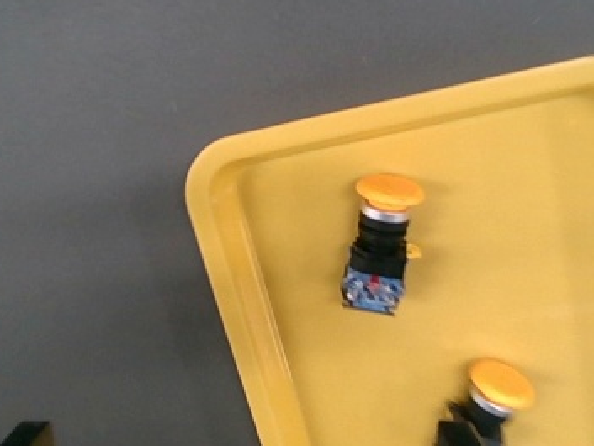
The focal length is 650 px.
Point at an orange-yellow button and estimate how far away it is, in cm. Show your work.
Location: (392, 194)
Opposite edges: (359, 192), (423, 192)
Size in pixels = 423 - 359 = 64 px
True size ≈ 3.6 cm
Depth = focal length * true size / size in pixels = 650 * 3.6 / 64 = 36.6 cm
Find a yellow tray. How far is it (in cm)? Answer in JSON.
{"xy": [546, 228], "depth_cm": 38.8}
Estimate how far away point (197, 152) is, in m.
0.413
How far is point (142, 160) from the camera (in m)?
0.421
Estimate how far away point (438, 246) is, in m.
0.403
